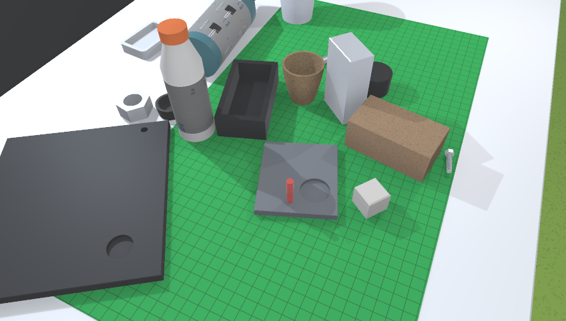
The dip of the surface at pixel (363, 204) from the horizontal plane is 89 degrees.
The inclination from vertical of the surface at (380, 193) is 90 degrees.
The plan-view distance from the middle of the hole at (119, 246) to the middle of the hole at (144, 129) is 16.4 centimetres.
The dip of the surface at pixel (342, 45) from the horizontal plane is 1 degree.
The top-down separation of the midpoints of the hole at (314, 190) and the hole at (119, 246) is 21.0 centimetres.
